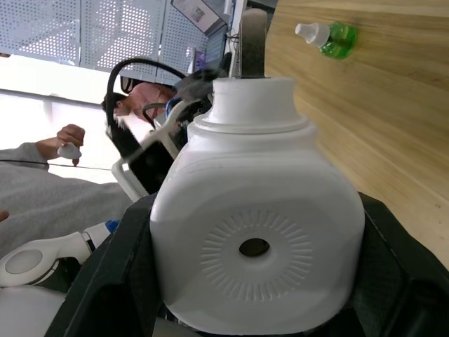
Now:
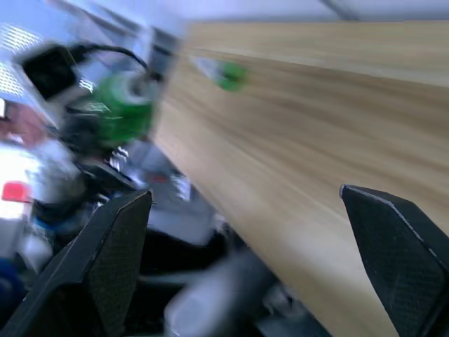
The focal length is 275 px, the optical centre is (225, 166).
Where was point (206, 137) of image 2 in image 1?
[309, 112]
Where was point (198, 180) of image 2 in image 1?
hidden
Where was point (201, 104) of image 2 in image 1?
[303, 73]
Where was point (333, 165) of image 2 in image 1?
out of view
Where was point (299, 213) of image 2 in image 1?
[425, 213]
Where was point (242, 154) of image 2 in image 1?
[351, 134]
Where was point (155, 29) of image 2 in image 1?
out of view
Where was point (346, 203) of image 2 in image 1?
on the gripper
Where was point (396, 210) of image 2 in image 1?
on the gripper
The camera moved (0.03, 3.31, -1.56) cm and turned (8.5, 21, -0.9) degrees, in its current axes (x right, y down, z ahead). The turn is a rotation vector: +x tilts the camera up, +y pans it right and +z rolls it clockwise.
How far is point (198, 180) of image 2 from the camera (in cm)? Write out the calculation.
Match in image 1: hidden, so can't triangulate
Estimated depth ≈ 48.3 cm
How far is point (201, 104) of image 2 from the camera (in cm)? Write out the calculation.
Match in image 1: (303, 73)
Lens distortion: small
With the camera's turn undone = (303, 73) rotated by (-8.5, -21, 0.9) degrees = (200, 120)
Parallax in y = 120 - 104 = 16 px
Pixels from centre = 120 - 166 = -46 px
Depth = (focal length * move down - pixels from centre * move ahead) / parallax = (275 * 3.31 - (-46) * (-1.56)) / 16 = (910.25 - 71.76) / 16 = 838.49 / 16 = 52.4 cm
